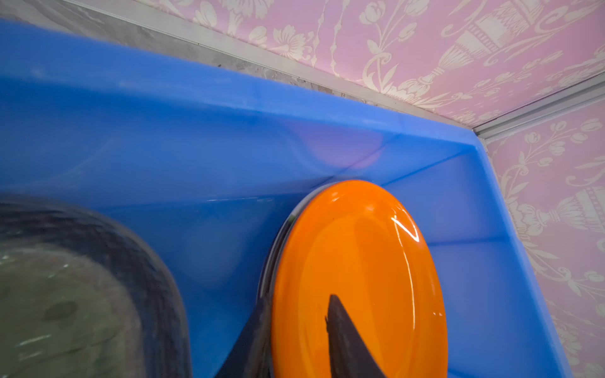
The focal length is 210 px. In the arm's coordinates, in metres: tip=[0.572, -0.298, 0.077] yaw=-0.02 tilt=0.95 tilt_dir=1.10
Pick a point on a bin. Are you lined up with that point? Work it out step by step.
Bin: pixel (112, 138)
Going straight down, the gripper lands at: (297, 307)
Offset right in the picture ≈ -0.073 m
Offset up in the picture ≈ 0.048 m
Picture right, in the arm's axes = (cos(yaw), sin(yaw)) = (cos(-0.02), sin(-0.02)) = (1.000, -0.020)
Picture up, in the arm's axes = (-sin(yaw), cos(yaw)) = (0.020, 1.000)
Move = offset right × picture right + offset up × picture up = -0.073 × (1.000, -0.020) + 0.048 × (0.020, 1.000) = (-0.072, 0.049) m
Goal = tip + move = (0.572, -0.298) + (-0.072, 0.049) = (0.500, -0.249) m
Distance to move = √((-0.072)² + 0.049²) = 0.087 m
Lined up (within 0.02 m)? 0.087 ≥ 0.02, so no
